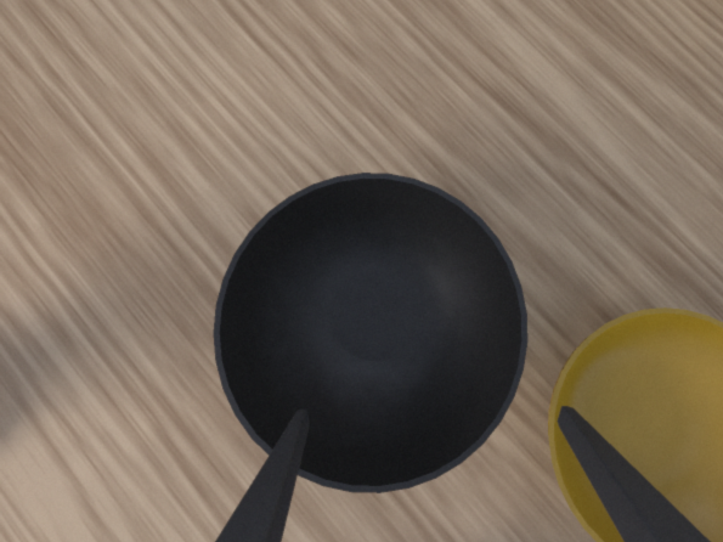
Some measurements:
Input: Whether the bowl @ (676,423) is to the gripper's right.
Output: yes
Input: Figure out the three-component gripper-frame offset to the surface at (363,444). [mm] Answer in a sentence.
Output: The move is 30 mm left, 59 mm down and 33 mm forward.
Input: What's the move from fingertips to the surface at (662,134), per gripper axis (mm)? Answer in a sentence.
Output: Travel 187 mm right, 95 mm up and 159 mm forward.
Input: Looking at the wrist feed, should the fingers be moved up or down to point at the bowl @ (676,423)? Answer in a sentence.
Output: Move down in the image.
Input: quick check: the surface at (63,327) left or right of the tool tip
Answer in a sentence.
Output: It's left for the surface at (63,327).
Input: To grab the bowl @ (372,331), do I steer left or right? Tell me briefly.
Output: Going by the photo, left.
